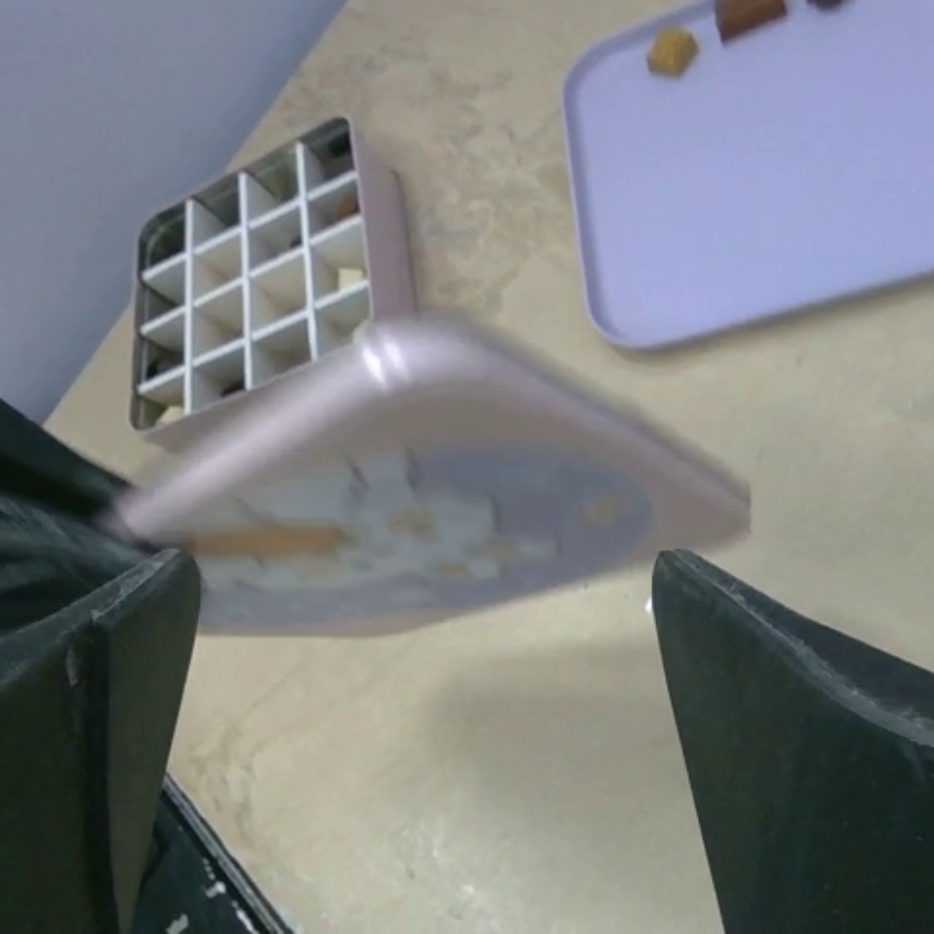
As seen in the picture, which way should the gripper move horizontally to close the gap between itself and the lilac tray at (907, 137)?
A) right B) left
Answer: A
From the camera's view, does the white-divided box at (271, 261) sit left or right of the gripper?
A) right B) left
Answer: B
Picture the gripper moving 49 centimetres forward the way it points: would its fingertips end up past the white-divided box at (271, 261)?
A) Yes B) No
Answer: A
